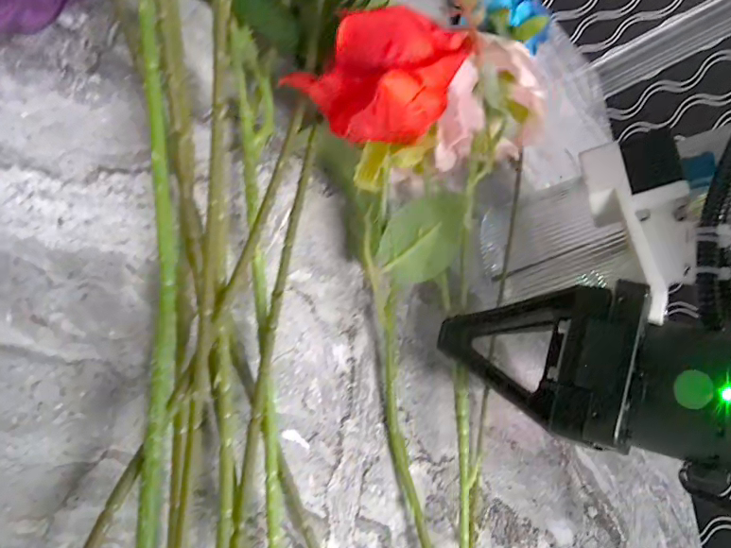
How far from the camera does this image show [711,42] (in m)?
0.810

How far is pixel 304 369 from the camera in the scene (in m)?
0.281

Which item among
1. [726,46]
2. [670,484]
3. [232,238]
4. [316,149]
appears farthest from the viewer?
[726,46]

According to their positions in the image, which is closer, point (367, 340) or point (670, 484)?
point (367, 340)

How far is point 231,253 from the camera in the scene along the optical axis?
0.268m

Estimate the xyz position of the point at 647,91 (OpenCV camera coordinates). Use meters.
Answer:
(0.393, -0.235, 0.865)

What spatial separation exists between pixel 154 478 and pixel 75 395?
0.038 m

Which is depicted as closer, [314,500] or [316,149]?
[314,500]

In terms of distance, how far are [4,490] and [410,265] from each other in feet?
0.609

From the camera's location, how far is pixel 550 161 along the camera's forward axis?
60.6 centimetres

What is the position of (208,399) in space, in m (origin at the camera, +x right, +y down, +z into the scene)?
(-0.055, 0.042, 0.230)

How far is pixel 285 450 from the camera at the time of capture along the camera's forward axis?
26.0cm

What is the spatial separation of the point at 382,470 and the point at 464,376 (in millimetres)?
92

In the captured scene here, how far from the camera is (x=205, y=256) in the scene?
0.226 metres

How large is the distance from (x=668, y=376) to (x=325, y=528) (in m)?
0.156

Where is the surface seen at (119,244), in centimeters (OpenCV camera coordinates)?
(-8.5, -0.9, 23.2)

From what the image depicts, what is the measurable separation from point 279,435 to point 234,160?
0.113 m

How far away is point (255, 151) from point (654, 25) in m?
0.733

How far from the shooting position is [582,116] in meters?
0.740

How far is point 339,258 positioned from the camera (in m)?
0.321

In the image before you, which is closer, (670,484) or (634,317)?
(634,317)

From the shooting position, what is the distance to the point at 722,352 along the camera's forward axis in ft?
0.816

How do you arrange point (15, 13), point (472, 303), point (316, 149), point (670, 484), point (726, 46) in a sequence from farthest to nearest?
point (726, 46)
point (670, 484)
point (472, 303)
point (316, 149)
point (15, 13)
